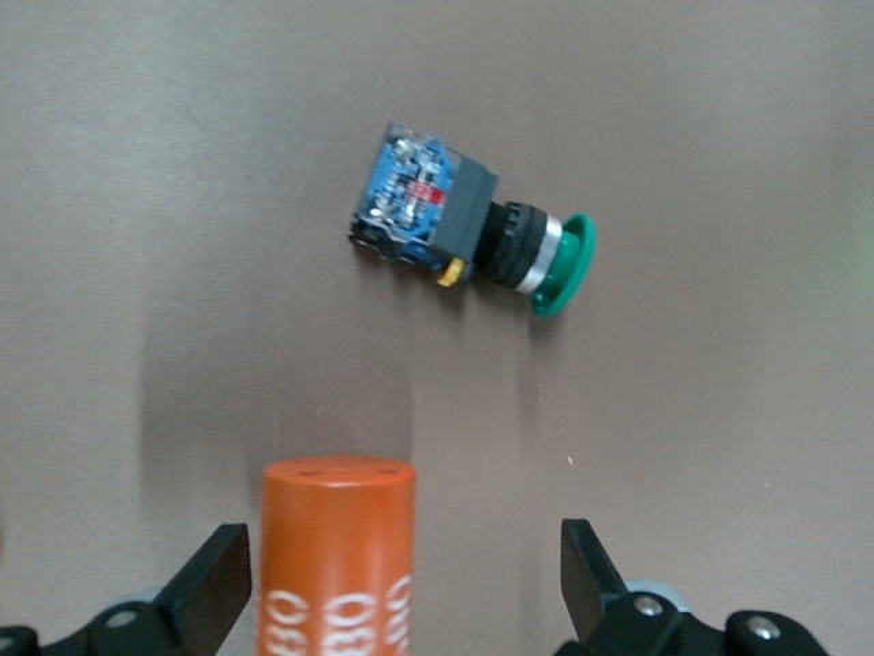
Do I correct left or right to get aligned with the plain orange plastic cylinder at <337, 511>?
left
